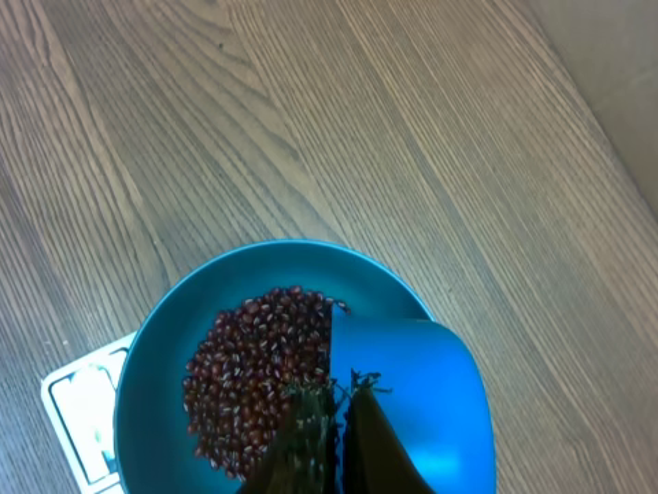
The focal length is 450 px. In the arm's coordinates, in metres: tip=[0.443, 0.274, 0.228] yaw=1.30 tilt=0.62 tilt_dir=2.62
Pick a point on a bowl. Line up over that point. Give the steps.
Bowl: at (321, 266)
Where the gripper would land: (295, 351)
Offset right in the picture ≈ 0.012 m
Offset up in the picture ≈ 0.049 m
Picture right, in the arm's axes = (cos(yaw), sin(yaw)) = (cos(1.30), sin(1.30)) = (0.267, 0.964)
Picture up, in the arm's axes = (-sin(yaw), cos(yaw)) = (-0.964, 0.267)
Move = offset right * picture right + offset up * picture up = 0.012 * (0.267, 0.964) + 0.049 * (-0.964, 0.267) = (-0.044, 0.025) m
Goal = tip + move = (0.443, 0.274) + (-0.044, 0.025) = (0.399, 0.299) m
Distance to move = sqrt((-0.044)^2 + 0.025^2) = 0.051 m
Lined up before moving (within 0.02 m)? 0.051 >= 0.02, so no
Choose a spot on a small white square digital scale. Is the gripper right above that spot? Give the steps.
Small white square digital scale: at (78, 390)
Where the gripper would land: (295, 351)
Offset right in the picture ≈ -0.135 m
Offset up in the picture ≈ -0.026 m
Picture right, in the arm's axes = (cos(yaw), sin(yaw)) = (cos(1.30), sin(1.30)) = (0.267, 0.964)
Picture up, in the arm's axes = (-sin(yaw), cos(yaw)) = (-0.964, 0.267)
Move = offset right * picture right + offset up * picture up = -0.135 * (0.267, 0.964) + (-0.026) * (-0.964, 0.267) = (-0.011, -0.137) m
Goal = tip + move = (0.443, 0.274) + (-0.011, -0.137) = (0.432, 0.137) m
Distance to move = sqrt((-0.011)^2 + (-0.137)^2) = 0.137 m
Lined up (within 0.02 m)? 0.137 >= 0.02, so no
